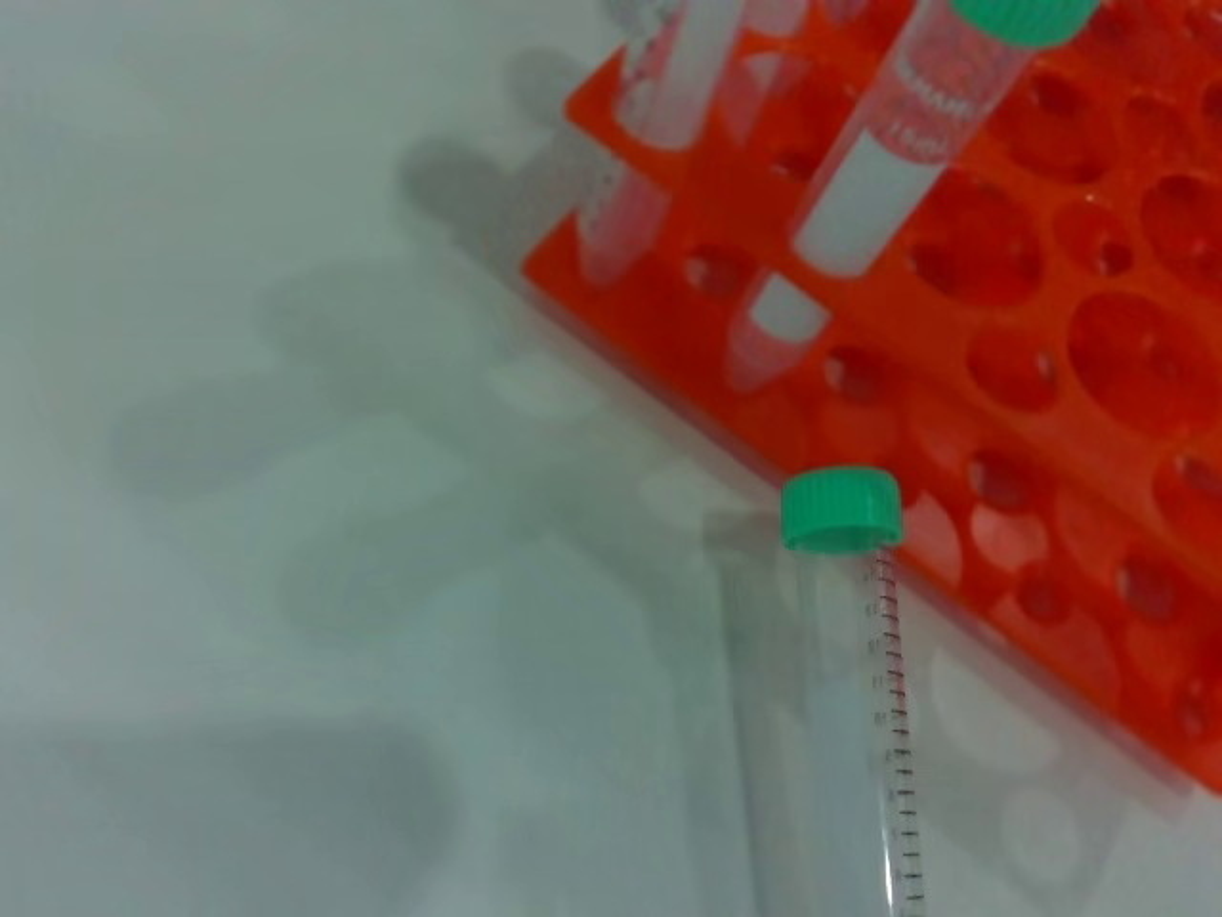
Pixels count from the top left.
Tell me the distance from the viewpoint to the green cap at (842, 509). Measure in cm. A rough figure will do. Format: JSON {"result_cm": 20}
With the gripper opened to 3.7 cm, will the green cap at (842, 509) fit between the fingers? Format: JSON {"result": true}
